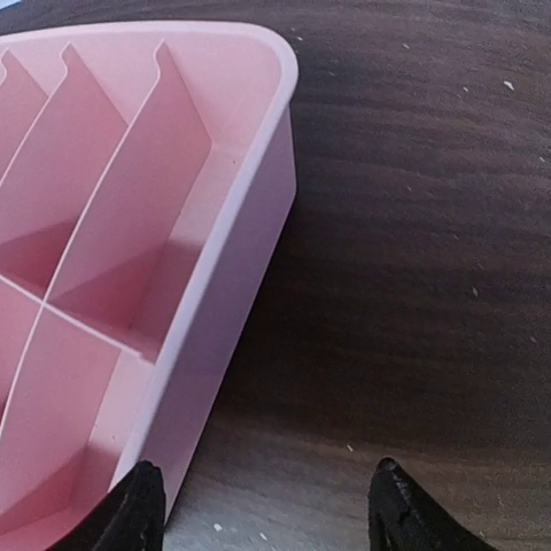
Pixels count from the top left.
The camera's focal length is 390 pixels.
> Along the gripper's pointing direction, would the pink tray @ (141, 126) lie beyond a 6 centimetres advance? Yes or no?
Yes
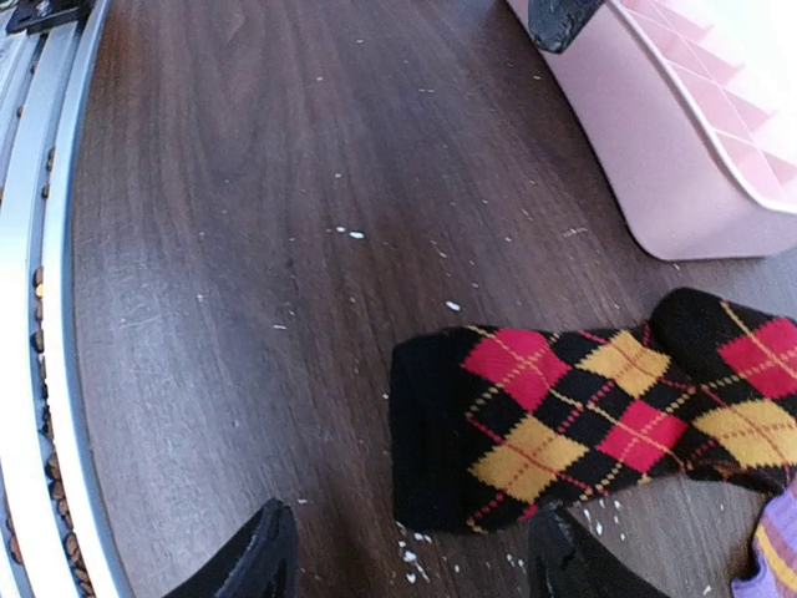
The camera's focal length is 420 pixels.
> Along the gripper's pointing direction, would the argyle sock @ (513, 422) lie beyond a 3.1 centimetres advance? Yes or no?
Yes
